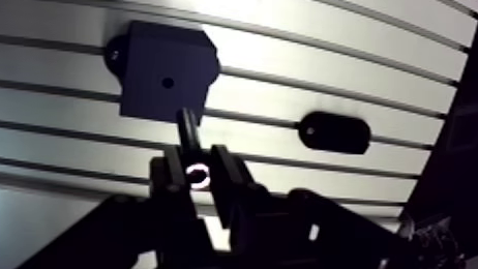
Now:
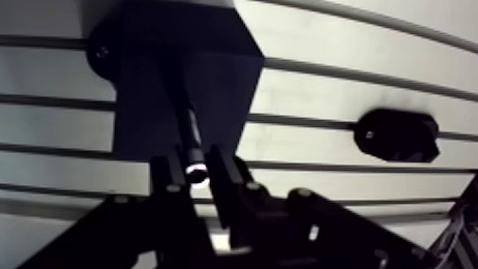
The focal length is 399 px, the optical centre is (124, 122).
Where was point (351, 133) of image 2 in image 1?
[296, 131]
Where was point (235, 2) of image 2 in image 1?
[203, 26]
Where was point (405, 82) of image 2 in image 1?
[336, 91]
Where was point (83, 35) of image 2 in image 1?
[102, 45]
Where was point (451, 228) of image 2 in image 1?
[402, 232]
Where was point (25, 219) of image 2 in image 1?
[40, 194]
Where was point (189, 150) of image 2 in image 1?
moved
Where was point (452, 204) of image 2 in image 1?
[401, 209]
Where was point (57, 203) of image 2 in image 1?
[67, 182]
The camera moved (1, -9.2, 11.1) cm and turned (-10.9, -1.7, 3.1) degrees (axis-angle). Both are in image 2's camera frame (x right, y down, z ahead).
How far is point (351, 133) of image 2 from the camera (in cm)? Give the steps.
Match in image 1: (296, 131)
Lens distortion: too large to triangulate
Depth by eye: about 31.1 cm
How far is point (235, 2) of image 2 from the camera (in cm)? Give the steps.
Match in image 1: (203, 26)
Lens distortion: too large to triangulate
Depth by eye: about 24.6 cm
